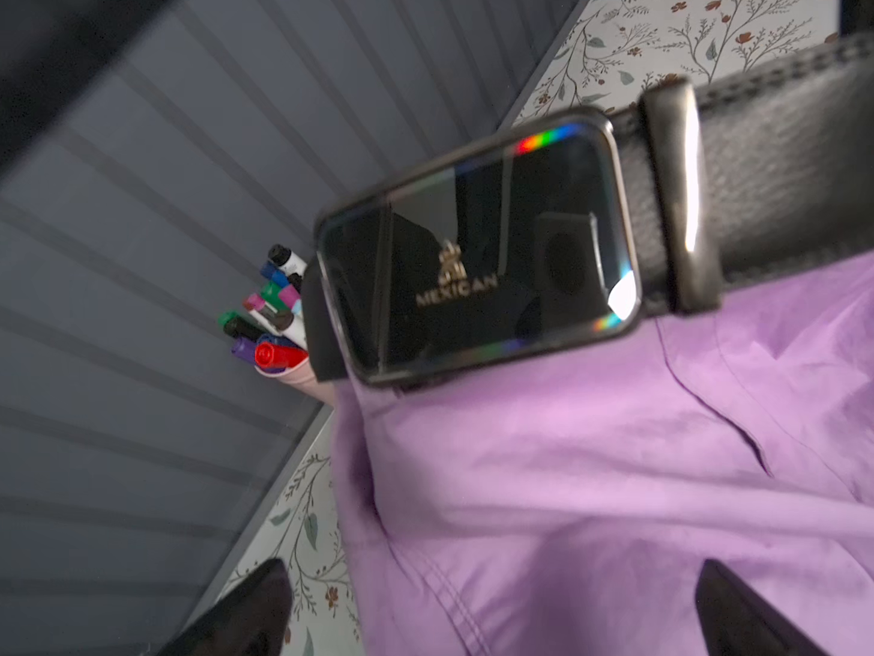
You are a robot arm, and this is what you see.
how far do I still have to push forward to be even with the lilac cloth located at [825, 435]
(A) 2 centimeters
(B) 9 centimeters
(C) 4 centimeters
(D) 1 centimeter
B
Which way should I jog the tool to line it up with the lilac cloth, left or right?
(A) left
(B) right
B
